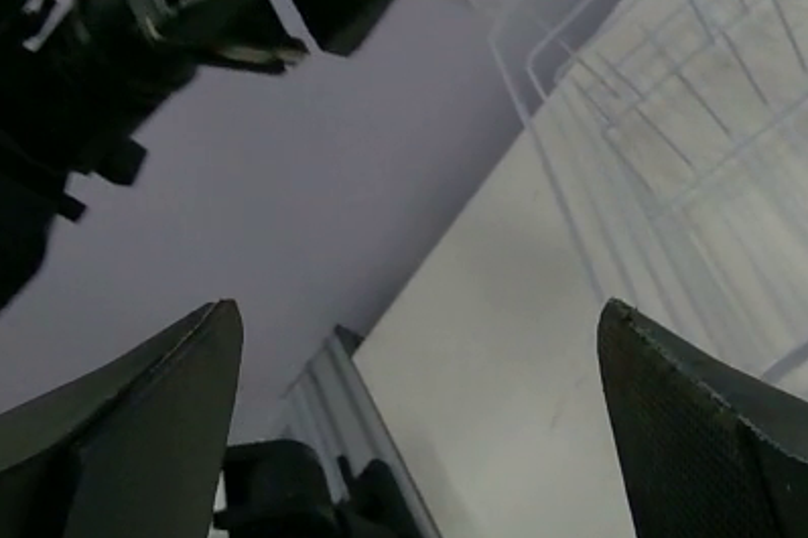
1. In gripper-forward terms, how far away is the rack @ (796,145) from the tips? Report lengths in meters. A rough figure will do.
0.27 meters
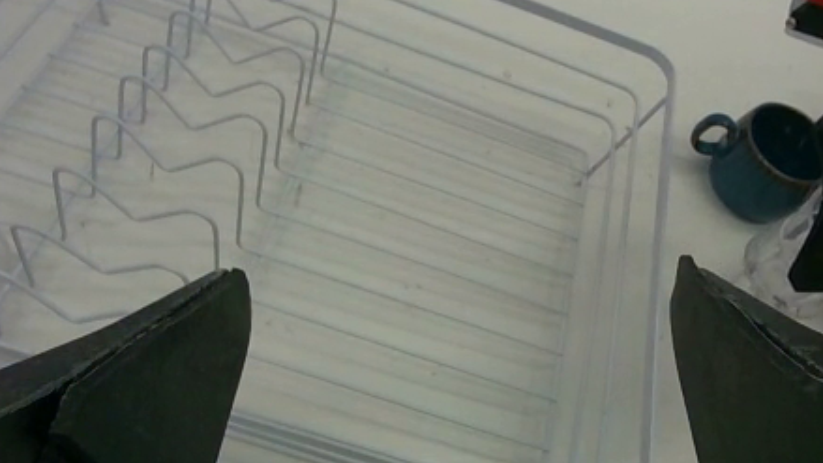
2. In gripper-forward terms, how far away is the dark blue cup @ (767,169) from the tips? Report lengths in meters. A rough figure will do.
0.29 meters
